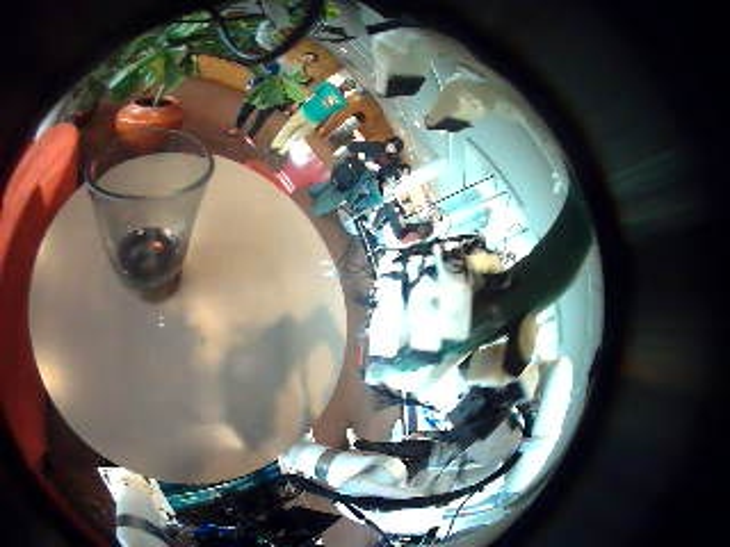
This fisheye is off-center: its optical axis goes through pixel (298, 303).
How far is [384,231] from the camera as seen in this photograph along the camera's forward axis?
9.116 feet

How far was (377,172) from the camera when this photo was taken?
2.025 m

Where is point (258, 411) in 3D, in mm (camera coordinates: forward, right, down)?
(323, -83, 232)

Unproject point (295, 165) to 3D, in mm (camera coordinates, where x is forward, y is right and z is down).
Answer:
(1149, -19, -1124)

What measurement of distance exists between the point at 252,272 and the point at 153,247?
0.925ft

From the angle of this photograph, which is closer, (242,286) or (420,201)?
(242,286)

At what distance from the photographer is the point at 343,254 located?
2.573 meters

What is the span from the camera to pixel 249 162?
107.5 centimetres

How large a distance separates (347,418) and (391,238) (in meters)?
2.900

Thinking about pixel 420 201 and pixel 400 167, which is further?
pixel 420 201

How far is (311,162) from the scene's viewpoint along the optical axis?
107.2cm

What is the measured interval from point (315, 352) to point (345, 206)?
10.746ft

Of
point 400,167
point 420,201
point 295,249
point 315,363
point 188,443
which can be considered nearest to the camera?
point 188,443

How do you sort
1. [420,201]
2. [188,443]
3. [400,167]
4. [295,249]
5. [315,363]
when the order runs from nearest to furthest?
[188,443] → [315,363] → [295,249] → [400,167] → [420,201]

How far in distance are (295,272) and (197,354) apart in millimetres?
353

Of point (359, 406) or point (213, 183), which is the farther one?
point (359, 406)

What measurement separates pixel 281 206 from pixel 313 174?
88.5 cm

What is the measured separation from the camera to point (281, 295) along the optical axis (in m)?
0.458

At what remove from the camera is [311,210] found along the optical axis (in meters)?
2.378

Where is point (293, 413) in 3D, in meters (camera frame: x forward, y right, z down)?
(0.373, -0.011, 0.271)

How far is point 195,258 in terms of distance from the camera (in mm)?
327

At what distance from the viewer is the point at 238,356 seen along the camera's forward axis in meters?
0.334

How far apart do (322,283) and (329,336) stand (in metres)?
0.185
